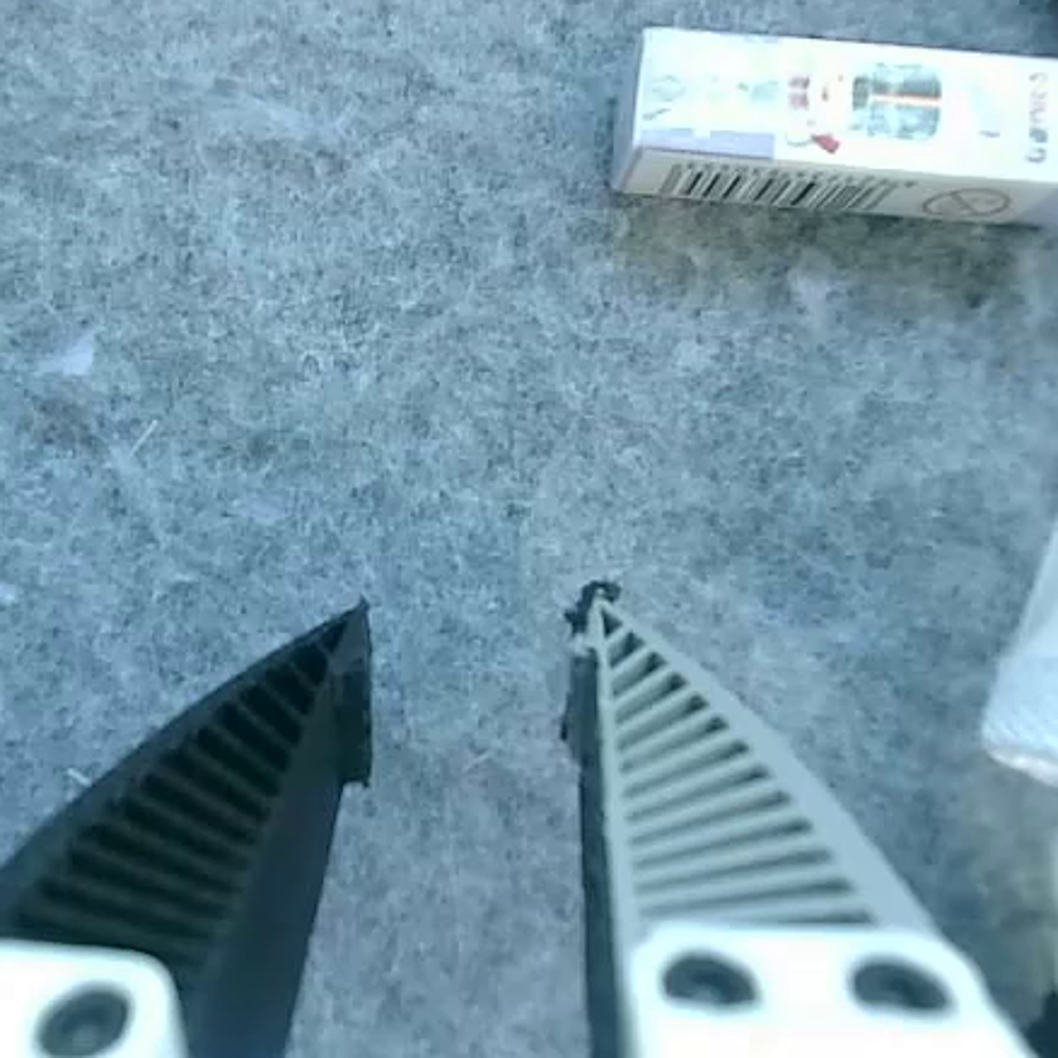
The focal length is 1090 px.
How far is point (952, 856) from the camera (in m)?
0.154
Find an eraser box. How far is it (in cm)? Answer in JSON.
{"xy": [870, 121], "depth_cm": 15.3}
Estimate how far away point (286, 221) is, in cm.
17.1
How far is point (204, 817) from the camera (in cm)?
9.9
